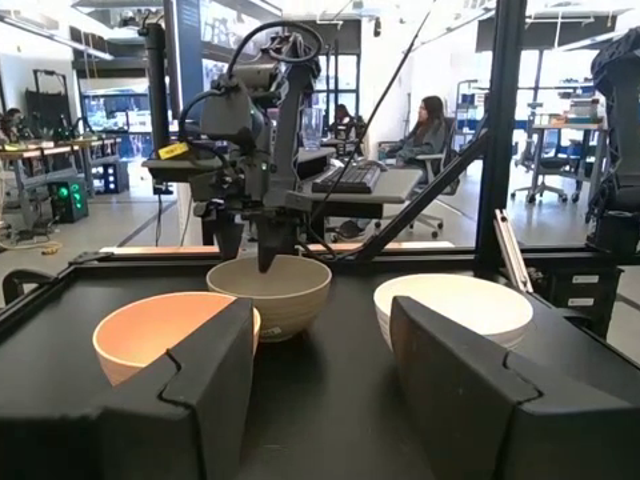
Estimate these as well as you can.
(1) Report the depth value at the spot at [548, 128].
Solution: 183.7 in
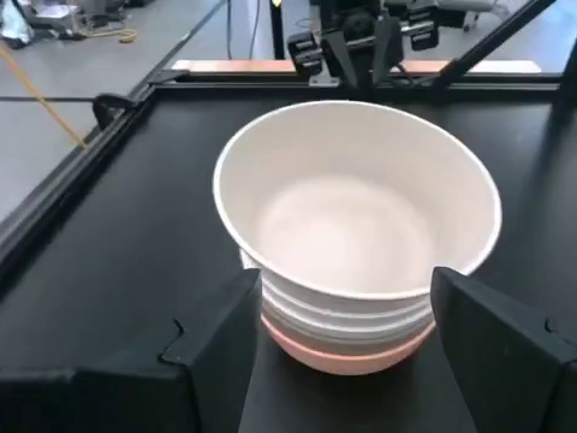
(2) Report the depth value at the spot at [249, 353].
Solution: 3.6 in
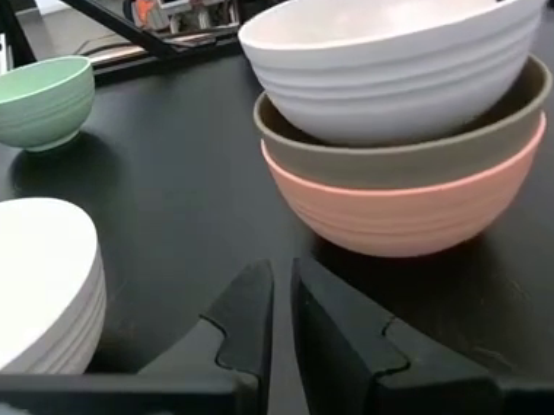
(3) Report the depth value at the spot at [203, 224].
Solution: 13.9 in
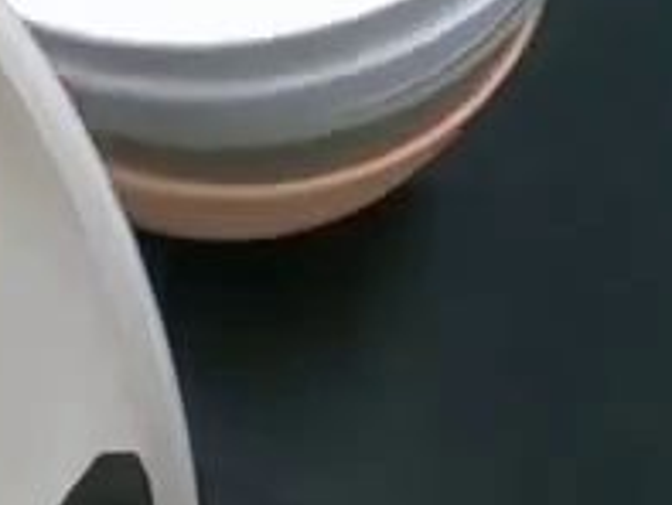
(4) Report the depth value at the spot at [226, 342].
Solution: 12.4 in
